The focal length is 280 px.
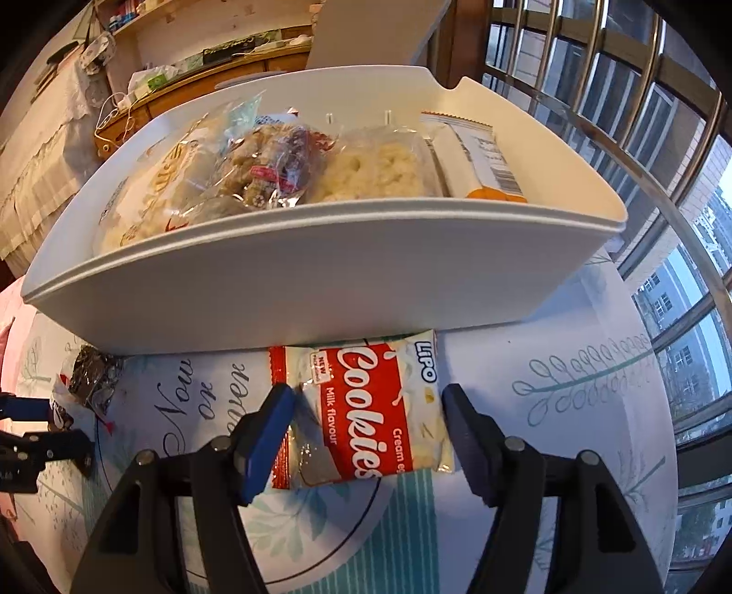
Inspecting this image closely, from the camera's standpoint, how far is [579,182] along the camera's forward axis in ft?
0.314

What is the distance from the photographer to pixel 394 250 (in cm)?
8.0

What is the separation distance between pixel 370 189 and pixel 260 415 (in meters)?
0.097

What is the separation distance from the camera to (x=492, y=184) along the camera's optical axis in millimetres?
117

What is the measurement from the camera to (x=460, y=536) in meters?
0.093

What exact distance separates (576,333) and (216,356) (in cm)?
22.1

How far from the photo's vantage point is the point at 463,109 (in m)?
0.196

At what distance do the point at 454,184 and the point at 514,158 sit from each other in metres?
0.064

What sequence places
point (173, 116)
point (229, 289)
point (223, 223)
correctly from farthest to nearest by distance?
point (173, 116) → point (229, 289) → point (223, 223)

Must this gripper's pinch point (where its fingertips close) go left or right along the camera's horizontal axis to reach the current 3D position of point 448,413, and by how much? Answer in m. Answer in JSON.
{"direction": "right", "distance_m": 0.033}

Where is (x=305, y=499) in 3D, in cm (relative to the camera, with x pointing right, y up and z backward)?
(-2.8, -8.4, -10.5)

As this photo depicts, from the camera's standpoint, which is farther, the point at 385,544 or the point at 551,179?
the point at 551,179

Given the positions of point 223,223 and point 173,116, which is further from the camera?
point 173,116

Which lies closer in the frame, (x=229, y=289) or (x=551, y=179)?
(x=229, y=289)

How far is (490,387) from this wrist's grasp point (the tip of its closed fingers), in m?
0.063

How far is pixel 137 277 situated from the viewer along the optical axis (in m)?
0.072

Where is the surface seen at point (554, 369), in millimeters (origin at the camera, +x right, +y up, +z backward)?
(108, -32, -133)

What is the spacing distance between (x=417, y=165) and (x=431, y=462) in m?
0.131

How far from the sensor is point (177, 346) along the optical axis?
0.424 feet

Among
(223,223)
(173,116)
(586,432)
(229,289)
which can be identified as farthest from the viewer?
(173,116)

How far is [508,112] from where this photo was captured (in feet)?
0.445

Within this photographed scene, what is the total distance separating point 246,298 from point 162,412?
0.100 meters

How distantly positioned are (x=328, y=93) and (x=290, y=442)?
28.9 centimetres

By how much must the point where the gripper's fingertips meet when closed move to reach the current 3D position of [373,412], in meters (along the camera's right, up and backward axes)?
(0.002, -0.005, 0.015)

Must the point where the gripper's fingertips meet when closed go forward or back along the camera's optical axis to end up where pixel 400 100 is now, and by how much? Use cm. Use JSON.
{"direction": "forward", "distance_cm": 9.1}

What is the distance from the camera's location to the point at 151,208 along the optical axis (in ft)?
0.333

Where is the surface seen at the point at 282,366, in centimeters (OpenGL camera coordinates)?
(-4.2, -2.6, -13.4)
